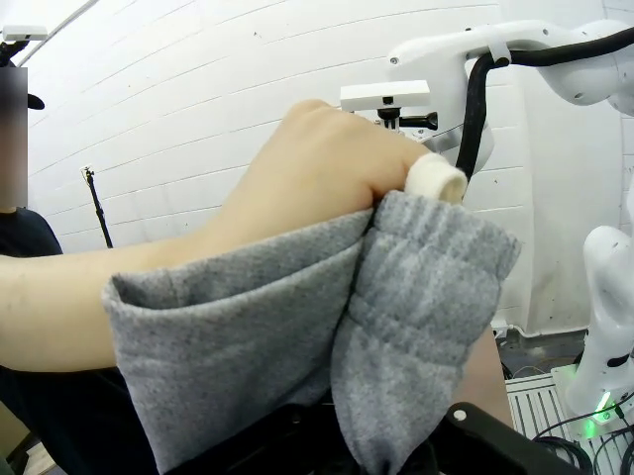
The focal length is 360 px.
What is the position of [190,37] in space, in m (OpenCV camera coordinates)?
(-0.663, -1.084, 1.596)

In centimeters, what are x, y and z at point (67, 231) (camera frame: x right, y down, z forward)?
(-190.2, -8.6, 228.5)

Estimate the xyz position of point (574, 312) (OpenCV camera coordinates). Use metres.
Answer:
(1.463, 0.397, 1.638)

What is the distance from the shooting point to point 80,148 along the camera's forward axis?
1981mm

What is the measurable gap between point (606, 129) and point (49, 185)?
3569 millimetres

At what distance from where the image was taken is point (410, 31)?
1.400 m

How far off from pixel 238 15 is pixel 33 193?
2.173 metres

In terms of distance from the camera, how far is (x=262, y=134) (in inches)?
67.52

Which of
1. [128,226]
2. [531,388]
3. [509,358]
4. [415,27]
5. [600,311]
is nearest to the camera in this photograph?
[600,311]

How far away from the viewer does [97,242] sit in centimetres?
223.5

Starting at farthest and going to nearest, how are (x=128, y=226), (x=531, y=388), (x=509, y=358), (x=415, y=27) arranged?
(x=128, y=226) > (x=509, y=358) > (x=415, y=27) > (x=531, y=388)

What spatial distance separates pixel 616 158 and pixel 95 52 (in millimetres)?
3004

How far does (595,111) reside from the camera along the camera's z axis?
1253mm

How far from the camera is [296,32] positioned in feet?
4.938

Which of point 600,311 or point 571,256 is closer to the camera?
point 600,311

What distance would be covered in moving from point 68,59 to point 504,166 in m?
2.686

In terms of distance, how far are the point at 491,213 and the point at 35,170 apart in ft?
10.277

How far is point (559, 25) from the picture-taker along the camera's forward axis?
118.5cm

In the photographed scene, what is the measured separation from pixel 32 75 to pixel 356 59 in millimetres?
2384

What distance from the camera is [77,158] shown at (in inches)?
79.37

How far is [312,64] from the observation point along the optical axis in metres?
1.552

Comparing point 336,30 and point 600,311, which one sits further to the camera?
point 336,30

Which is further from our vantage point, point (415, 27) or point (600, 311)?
point (415, 27)
